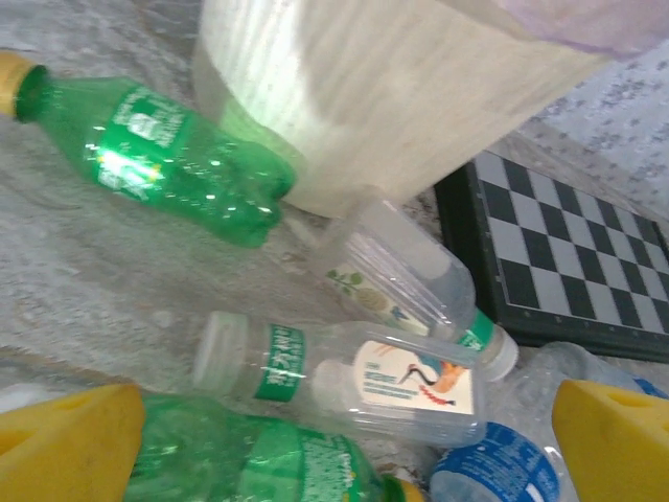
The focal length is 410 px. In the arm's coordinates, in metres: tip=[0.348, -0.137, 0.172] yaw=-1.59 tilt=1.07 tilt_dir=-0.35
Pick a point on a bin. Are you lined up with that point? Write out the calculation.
Bin: at (397, 94)
Going straight down, the gripper lands at: (225, 442)
Gap right in the image: about 0.041 m
Gap up in the image: about 0.152 m
Image right, in the arm's axes = (cos(yaw), sin(yaw)) = (cos(-1.59), sin(-1.59)) = (-0.019, -1.000)
Image up, in the arm's axes = (-sin(yaw), cos(yaw)) = (1.000, -0.019)
Move = gap right * image right + gap up * image up = 0.041 * (-0.019, -1.000) + 0.152 * (1.000, -0.019) = (0.151, -0.044) m
New position = tip + move = (0.348, -0.137) + (0.151, -0.044) = (0.499, -0.181) m
Distance to move = sqrt(0.151^2 + (-0.044)^2) = 0.157 m
Lined up (within 0.02 m)? 0.157 >= 0.02, so no
